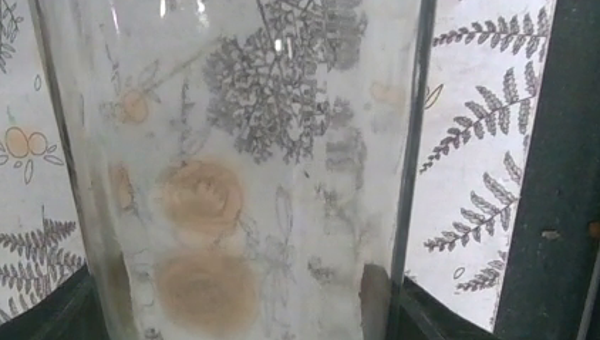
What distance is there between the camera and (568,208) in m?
0.21

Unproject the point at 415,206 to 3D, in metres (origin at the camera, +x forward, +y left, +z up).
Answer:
(0.222, -0.041, -0.013)

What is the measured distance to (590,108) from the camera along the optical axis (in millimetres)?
205

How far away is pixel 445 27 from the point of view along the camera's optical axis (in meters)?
0.20

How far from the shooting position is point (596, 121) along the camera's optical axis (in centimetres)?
20.5

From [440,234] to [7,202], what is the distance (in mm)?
180

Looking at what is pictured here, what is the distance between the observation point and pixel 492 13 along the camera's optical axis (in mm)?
201

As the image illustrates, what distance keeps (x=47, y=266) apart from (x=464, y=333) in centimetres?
21.5

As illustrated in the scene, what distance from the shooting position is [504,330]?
9.09 inches

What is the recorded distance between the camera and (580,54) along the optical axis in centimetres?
20.0

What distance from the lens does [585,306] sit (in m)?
0.22

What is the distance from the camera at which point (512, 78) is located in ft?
0.67

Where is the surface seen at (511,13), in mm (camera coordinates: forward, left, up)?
(200, -67, 49)

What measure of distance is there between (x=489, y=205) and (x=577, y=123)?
39 mm

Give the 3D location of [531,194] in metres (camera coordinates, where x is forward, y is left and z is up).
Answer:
(0.217, -0.080, -0.009)

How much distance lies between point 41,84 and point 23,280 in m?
0.09

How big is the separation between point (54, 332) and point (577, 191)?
0.18 metres

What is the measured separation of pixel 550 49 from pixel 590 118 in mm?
27
